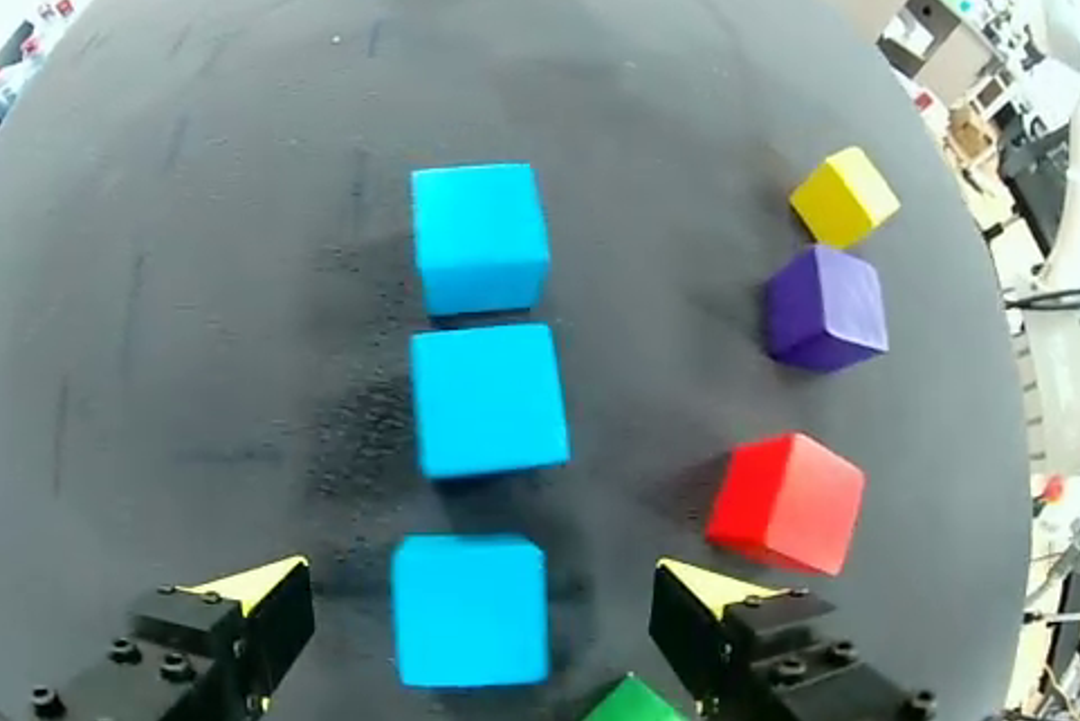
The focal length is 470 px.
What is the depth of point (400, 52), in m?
0.159
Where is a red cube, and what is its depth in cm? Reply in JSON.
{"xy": [789, 497], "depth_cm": 9.5}
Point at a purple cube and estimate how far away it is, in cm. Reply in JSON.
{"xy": [825, 299], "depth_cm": 10.7}
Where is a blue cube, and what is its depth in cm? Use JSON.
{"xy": [481, 236], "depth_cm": 10.7}
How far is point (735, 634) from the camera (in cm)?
6.4
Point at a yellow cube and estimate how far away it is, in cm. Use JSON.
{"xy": [845, 198], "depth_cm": 12.4}
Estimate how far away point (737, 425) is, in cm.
13.0
